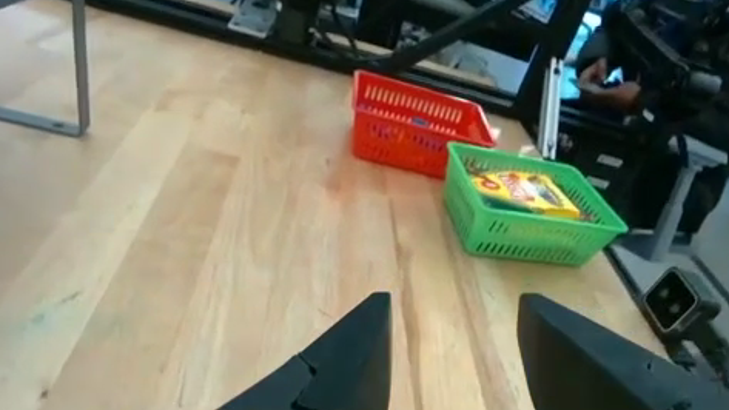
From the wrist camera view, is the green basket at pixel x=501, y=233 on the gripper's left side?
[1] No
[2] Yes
1

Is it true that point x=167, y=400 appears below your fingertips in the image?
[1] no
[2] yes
2

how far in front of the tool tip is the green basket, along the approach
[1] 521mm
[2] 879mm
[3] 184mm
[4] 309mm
4

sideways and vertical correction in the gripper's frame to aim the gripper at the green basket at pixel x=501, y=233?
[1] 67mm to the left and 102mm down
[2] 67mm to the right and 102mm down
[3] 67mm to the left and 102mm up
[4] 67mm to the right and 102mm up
2

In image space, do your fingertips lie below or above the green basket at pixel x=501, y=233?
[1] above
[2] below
2

